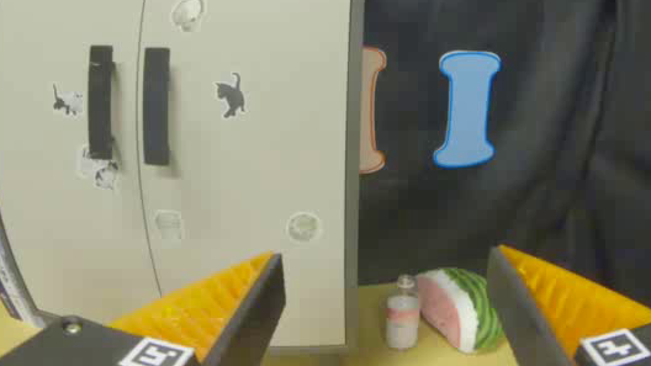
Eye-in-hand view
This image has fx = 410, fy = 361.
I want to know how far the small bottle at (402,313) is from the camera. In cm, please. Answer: Approx. 76.0cm
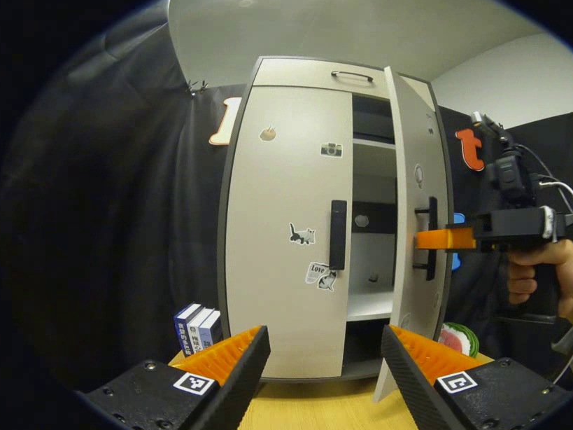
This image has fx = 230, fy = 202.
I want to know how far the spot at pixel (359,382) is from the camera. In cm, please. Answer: Approx. 45.9cm
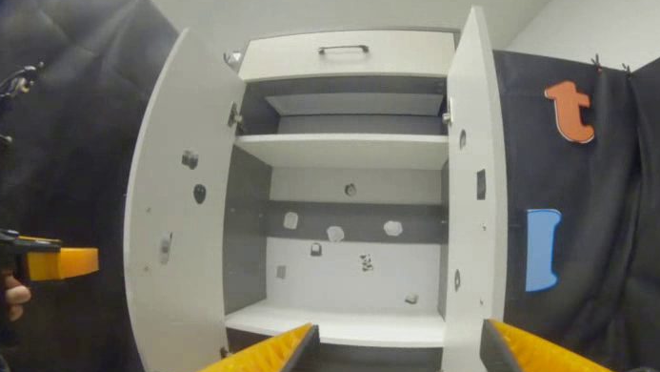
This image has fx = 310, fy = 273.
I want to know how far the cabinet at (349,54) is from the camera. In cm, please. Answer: Approx. 66.1cm
